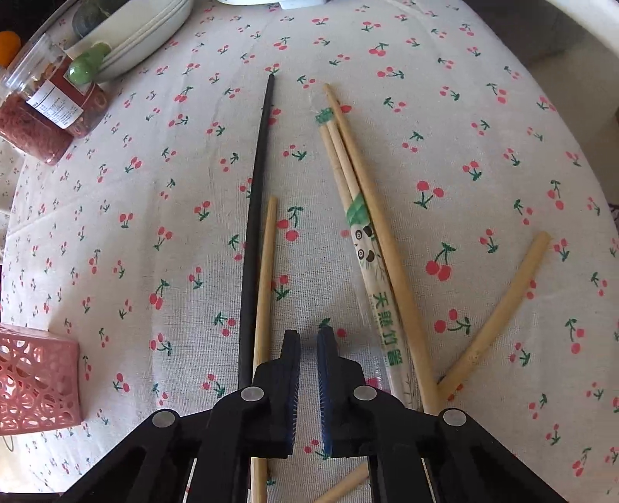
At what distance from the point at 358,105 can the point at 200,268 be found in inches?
5.13

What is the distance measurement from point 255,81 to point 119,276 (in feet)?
0.534

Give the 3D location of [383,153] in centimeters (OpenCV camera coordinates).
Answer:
(3.8, -5.6, 14.1)

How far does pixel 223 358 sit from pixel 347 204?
97 millimetres

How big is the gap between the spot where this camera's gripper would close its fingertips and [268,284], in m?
0.034

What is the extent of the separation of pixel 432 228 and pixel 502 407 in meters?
0.095

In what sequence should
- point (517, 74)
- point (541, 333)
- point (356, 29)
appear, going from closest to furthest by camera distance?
1. point (541, 333)
2. point (517, 74)
3. point (356, 29)

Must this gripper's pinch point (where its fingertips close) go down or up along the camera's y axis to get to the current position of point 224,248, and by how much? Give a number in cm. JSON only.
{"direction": "up", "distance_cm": 4.2}

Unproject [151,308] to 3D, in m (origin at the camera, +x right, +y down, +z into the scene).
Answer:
(-0.093, 0.028, 0.147)

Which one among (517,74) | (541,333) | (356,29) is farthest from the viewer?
(356,29)

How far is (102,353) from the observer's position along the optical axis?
14.8 centimetres

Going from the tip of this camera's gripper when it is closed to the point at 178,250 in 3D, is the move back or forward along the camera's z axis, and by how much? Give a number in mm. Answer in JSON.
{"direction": "forward", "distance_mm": 23}

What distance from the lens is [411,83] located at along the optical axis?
14.8 centimetres

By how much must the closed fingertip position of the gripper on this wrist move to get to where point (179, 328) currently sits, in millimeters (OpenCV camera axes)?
(-73, 0, 12)

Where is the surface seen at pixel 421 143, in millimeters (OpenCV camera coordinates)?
(60, -63, 138)

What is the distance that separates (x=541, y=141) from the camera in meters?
0.123

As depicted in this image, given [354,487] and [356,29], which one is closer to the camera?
[354,487]

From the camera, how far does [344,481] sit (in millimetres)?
105

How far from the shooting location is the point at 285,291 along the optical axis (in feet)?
0.442

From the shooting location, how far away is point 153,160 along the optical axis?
0.566 feet

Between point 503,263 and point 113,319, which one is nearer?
point 503,263

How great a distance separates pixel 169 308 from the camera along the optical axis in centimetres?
14.5

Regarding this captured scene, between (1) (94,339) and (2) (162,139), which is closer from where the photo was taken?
(1) (94,339)

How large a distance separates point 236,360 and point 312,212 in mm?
83

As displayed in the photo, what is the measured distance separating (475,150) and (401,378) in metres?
0.124

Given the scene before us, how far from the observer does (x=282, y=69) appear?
0.169 metres

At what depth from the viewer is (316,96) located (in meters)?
0.158
